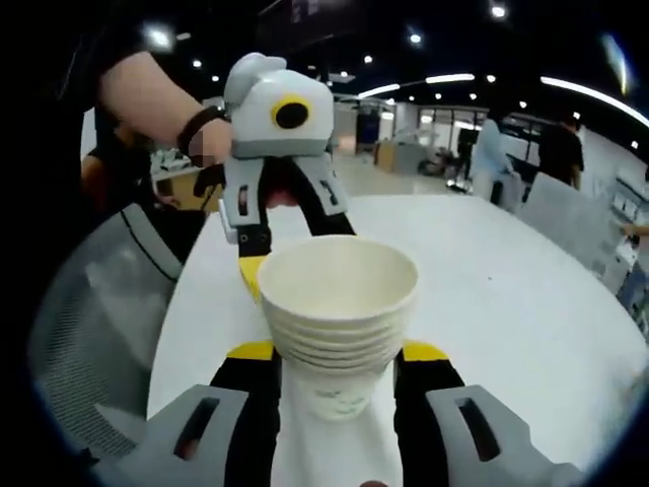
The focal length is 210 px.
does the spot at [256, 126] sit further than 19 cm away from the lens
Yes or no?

no

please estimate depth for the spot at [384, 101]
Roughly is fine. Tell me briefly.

That's 506 cm.

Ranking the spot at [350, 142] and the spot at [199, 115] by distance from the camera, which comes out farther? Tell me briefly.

The more distant is the spot at [350, 142].

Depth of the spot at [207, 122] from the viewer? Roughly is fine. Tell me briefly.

Around 19 cm.

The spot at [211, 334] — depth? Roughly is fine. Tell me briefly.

About 23 cm from the camera.

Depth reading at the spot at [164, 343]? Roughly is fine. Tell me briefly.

I'd say 20 cm.

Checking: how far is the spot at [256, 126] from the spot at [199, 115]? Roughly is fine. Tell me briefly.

They're about 15 cm apart.

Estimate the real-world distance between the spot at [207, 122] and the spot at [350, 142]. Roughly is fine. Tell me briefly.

They're about 597 cm apart.

